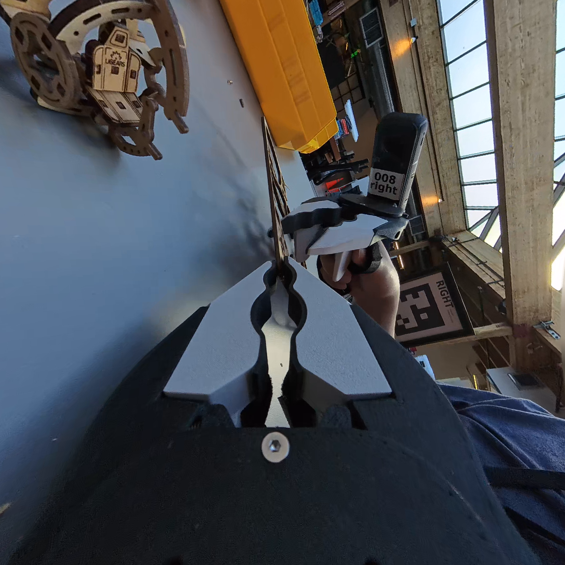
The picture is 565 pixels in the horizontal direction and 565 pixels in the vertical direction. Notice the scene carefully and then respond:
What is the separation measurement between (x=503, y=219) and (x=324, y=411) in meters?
5.247

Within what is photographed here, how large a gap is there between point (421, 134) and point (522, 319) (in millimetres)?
5988

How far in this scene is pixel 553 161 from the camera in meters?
3.296

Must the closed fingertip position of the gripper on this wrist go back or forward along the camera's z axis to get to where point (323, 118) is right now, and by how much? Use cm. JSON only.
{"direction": "forward", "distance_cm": 20.1}

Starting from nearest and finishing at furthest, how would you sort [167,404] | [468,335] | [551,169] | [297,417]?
[167,404] → [297,417] → [468,335] → [551,169]

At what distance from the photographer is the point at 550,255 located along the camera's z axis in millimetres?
3816

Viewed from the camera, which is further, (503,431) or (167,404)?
(503,431)

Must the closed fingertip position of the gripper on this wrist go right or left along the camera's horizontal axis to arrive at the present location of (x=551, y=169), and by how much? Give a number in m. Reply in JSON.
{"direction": "right", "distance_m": 3.819}

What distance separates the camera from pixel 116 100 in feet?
0.323

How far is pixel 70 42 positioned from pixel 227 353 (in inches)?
4.16

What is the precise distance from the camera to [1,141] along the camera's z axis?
73 mm

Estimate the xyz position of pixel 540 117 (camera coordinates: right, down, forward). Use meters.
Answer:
(3.422, -2.182, 3.142)

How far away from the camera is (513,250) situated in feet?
12.775

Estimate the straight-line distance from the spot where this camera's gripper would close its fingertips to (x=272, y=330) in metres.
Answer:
0.073

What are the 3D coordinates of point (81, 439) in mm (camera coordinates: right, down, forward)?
(-60, 47, 71)

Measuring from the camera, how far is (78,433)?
0.071m

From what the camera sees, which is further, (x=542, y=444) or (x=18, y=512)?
(x=542, y=444)

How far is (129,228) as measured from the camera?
0.345 feet

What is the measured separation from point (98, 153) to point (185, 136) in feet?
0.255

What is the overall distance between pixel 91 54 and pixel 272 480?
5.47 inches

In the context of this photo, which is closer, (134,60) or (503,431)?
(134,60)

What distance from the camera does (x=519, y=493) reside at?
0.696 feet

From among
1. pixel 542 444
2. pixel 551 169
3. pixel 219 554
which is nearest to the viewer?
pixel 219 554

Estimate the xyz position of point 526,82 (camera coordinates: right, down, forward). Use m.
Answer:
(3.092, -2.543, 3.010)

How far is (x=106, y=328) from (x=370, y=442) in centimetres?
9.1

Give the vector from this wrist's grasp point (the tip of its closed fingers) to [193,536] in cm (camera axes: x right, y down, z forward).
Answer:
(-1.4, 5.7, -11.3)

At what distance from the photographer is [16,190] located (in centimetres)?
7.3
